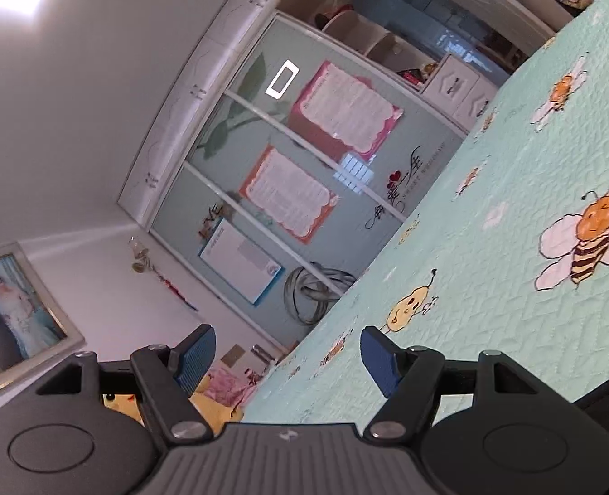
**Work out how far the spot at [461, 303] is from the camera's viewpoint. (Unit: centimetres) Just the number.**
34.9

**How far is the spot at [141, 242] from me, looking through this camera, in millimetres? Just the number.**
2588

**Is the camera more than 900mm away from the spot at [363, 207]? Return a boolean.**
True

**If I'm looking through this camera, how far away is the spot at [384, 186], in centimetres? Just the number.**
212.1

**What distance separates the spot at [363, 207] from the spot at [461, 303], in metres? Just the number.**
1.902

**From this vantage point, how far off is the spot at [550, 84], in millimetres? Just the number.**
479

